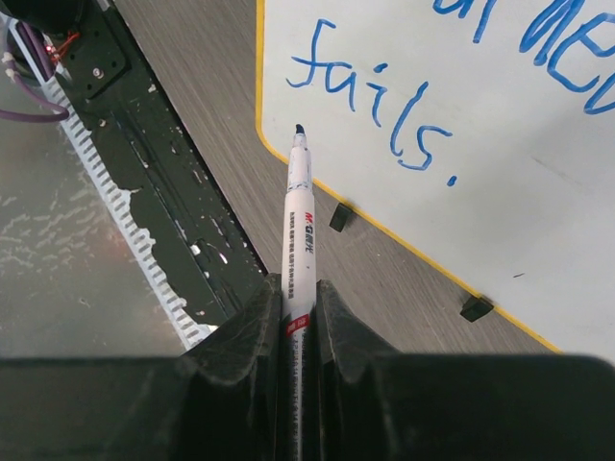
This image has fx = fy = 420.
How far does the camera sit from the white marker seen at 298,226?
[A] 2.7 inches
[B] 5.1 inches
B
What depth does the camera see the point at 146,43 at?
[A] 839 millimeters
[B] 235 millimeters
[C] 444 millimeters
C
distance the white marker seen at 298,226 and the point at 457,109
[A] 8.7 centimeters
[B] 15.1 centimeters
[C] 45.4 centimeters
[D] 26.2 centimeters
B
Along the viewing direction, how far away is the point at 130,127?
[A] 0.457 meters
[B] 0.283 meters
A
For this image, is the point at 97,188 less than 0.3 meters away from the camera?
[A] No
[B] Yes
A
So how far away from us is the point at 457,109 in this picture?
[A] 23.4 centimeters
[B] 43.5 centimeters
A
